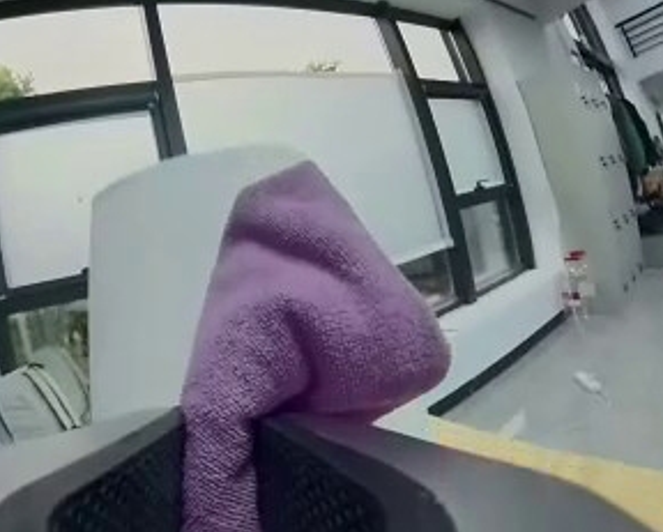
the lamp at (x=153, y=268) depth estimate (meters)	0.13
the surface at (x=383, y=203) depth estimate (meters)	2.11
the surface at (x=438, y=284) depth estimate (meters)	2.40
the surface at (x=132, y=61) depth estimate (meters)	1.34
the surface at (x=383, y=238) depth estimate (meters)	2.09
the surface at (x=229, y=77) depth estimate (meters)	1.61
